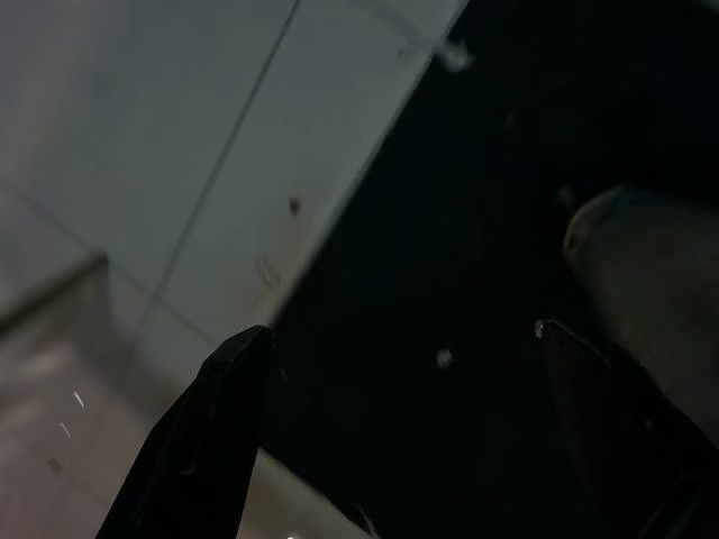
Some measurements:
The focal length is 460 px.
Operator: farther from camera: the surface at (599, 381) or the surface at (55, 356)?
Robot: The surface at (55, 356).
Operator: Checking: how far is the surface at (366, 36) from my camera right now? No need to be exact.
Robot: 444 millimetres.
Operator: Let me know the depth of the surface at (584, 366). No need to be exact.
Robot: 89 millimetres.
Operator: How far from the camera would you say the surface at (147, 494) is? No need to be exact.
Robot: 62 millimetres.
